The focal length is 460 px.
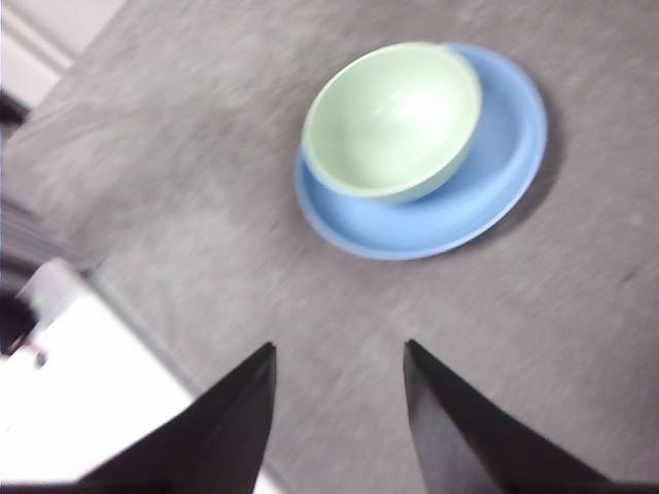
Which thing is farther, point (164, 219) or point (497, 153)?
point (164, 219)

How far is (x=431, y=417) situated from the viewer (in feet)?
0.308

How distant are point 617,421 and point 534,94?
0.745 feet

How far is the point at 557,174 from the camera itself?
34.3 centimetres

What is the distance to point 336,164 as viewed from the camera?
390 millimetres

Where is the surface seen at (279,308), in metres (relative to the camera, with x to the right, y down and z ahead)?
(-0.049, 0.053, 0.392)

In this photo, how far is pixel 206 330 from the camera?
412 mm

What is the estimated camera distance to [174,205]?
49.1 cm

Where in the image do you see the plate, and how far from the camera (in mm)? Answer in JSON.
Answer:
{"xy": [505, 166], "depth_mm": 356}

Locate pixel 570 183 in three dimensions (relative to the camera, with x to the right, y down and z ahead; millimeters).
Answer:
(168, -45, 336)

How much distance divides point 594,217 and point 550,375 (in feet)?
0.369

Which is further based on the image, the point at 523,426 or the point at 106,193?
the point at 106,193

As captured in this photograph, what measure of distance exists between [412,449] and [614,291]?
166mm

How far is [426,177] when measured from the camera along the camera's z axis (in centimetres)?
31.5

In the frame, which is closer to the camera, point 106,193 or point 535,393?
point 535,393

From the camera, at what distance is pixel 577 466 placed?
69mm

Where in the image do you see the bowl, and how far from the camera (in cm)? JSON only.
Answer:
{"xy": [393, 117], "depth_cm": 40.7}

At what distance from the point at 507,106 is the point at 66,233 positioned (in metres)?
0.493

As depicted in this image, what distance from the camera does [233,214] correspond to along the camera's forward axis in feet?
1.490
